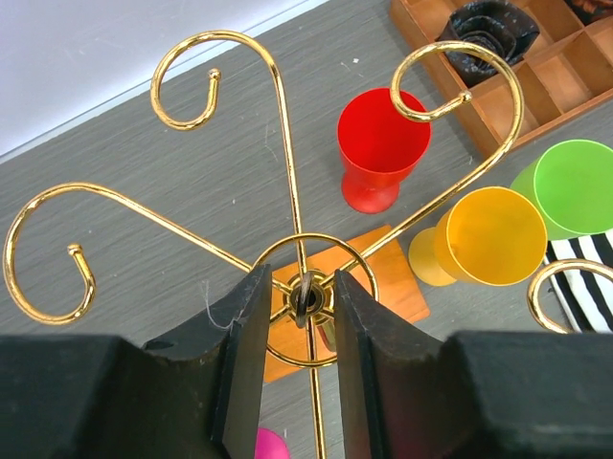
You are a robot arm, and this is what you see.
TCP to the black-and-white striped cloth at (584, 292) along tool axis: 6 inches
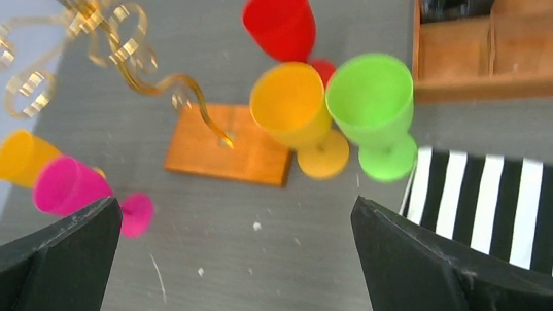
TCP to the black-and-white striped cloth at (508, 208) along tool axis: 6 inches
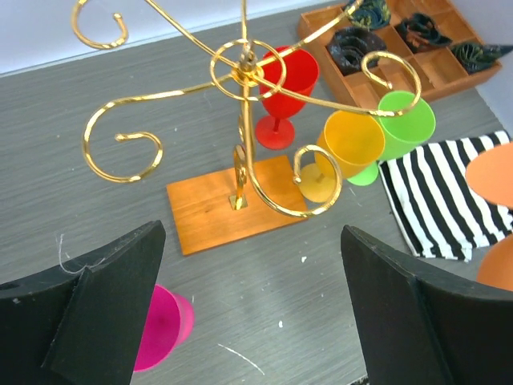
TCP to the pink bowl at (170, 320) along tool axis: 2 inches
